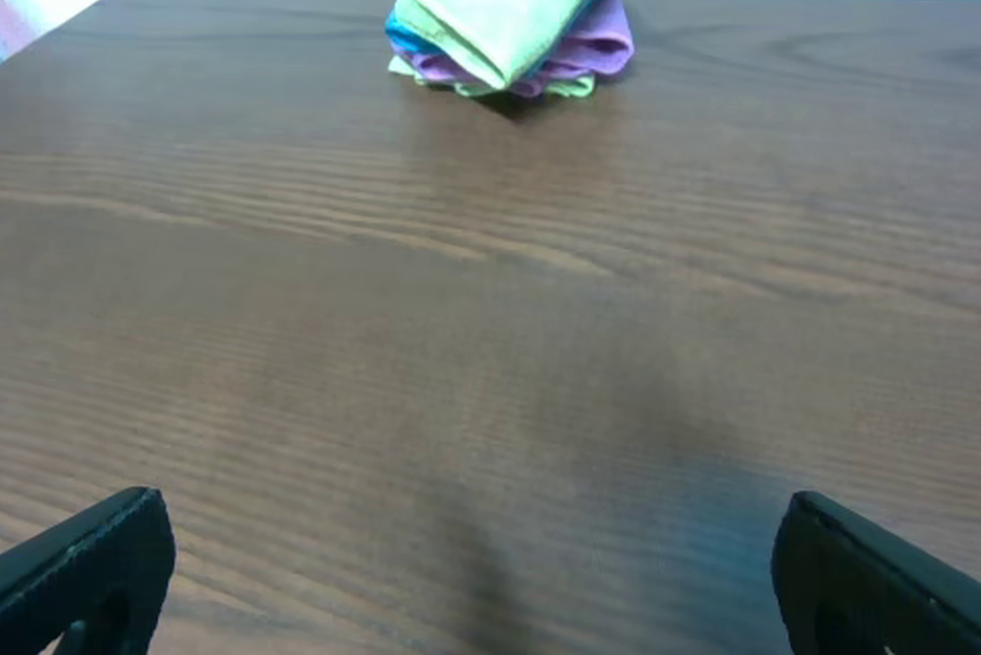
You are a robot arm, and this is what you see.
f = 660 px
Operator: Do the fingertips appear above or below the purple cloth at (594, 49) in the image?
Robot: below
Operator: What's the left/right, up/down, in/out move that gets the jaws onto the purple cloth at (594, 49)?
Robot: 3.2 inches to the right, 1.0 inches up and 14.8 inches forward
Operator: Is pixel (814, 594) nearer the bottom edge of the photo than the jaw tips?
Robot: yes
